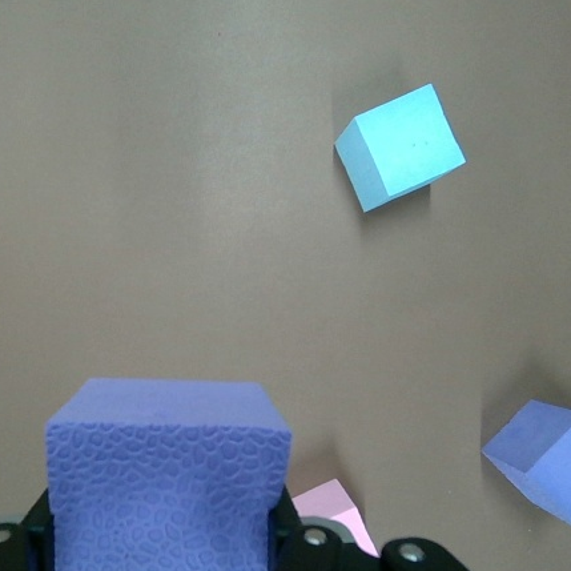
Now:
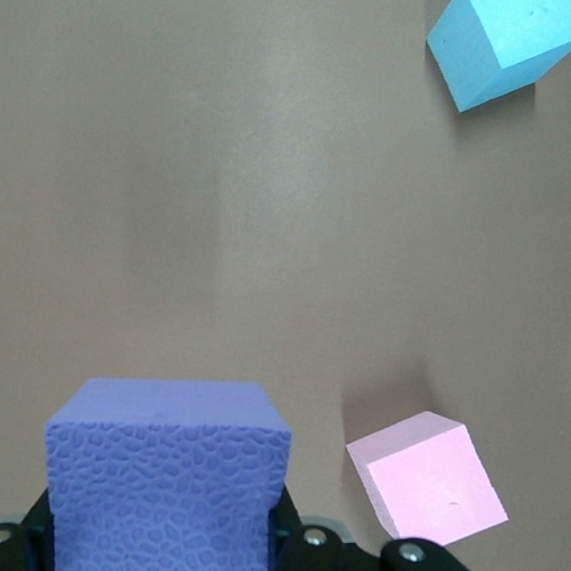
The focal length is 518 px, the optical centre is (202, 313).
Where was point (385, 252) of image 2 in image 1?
[298, 340]
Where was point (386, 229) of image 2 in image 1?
[300, 320]
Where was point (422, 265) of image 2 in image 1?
[331, 351]
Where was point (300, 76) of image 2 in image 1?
[220, 180]
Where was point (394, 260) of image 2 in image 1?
[307, 347]
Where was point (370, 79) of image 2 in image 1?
[284, 182]
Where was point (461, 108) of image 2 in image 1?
[365, 208]
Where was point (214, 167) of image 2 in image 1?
[145, 266]
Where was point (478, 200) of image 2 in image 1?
[380, 292]
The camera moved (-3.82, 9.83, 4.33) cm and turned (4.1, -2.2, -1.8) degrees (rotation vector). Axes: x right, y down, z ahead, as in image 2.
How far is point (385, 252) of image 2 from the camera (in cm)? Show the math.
Same point in image 1: (298, 340)
Lens distortion: small
With the camera's turn undone = (298, 340) rotated by (-4.1, 2.2, 1.8) degrees = (318, 381)
Shift in y = 381 − 252 = 129 px
Pixels from centre = 381 − 313 = 68 px
Depth = (focal length × move down − pixels from centre × move ahead) / shift = (518 × 9.83 − 68 × 4.33) / 129 = (5091.94 − 294.44) / 129 = 4797.5 / 129 = 37.2 cm
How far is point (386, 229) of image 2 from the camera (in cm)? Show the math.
Same point in image 1: (300, 320)
Lens distortion: small
With the camera's turn undone = (300, 320) rotated by (-4.1, 2.2, 1.8) degrees = (320, 361)
Shift in y = 361 − 229 = 132 px
Pixels from centre = 361 − 313 = 48 px
Depth = (focal length × move down − pixels from centre × move ahead) / shift = (518 × 9.83 − 48 × 4.33) / 132 = (5091.94 − 207.84) / 132 = 4884.1 / 132 = 37.0 cm
